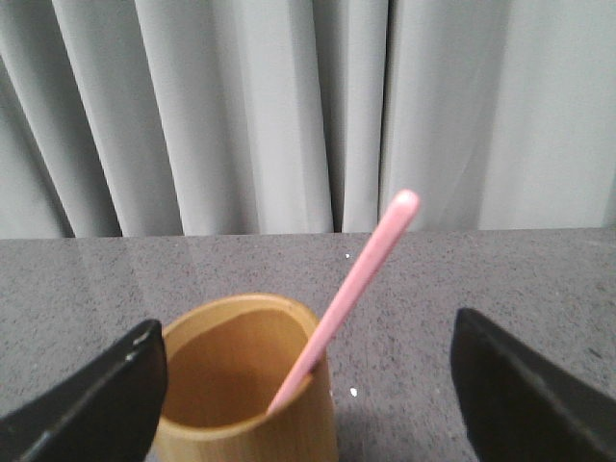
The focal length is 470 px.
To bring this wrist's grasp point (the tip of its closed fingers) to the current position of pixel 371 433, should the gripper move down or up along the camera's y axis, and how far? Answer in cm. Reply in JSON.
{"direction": "down", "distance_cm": 10.8}

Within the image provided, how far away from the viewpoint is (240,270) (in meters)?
0.509

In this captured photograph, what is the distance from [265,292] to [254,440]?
0.995ft

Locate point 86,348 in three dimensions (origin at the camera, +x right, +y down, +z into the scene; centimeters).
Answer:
(-19.9, 11.3, 42.0)

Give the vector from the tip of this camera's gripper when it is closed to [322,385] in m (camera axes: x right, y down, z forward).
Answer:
(0.004, 0.035, 0.074)

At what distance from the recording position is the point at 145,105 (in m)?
0.543

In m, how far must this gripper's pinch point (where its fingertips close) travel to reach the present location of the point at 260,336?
0.128

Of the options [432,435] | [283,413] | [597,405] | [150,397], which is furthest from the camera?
[432,435]

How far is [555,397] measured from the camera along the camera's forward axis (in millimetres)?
75

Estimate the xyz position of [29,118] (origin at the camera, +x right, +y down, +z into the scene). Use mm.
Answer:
(-315, -114, 531)

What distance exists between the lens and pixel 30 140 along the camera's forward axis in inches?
22.40

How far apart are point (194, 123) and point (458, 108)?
11.20 inches

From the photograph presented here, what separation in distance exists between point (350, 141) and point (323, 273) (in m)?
0.143

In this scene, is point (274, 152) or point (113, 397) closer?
point (113, 397)

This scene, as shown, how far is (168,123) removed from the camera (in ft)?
1.695

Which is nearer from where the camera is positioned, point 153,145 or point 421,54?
point 421,54

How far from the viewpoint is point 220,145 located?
1.804 ft

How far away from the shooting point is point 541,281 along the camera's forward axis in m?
0.443

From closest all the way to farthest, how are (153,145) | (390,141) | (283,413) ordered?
(283,413)
(390,141)
(153,145)

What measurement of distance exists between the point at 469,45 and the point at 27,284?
21.06 inches

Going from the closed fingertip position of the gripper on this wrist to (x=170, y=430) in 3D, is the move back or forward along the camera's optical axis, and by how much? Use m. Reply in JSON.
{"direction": "forward", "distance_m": 0.049}

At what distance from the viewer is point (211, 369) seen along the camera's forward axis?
0.768 feet

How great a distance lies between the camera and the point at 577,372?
34.3cm

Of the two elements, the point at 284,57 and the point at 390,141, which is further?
the point at 390,141

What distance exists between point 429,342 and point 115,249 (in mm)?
396

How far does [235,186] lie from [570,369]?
15.65 inches

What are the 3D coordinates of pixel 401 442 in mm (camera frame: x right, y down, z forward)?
(58, 142, 305)
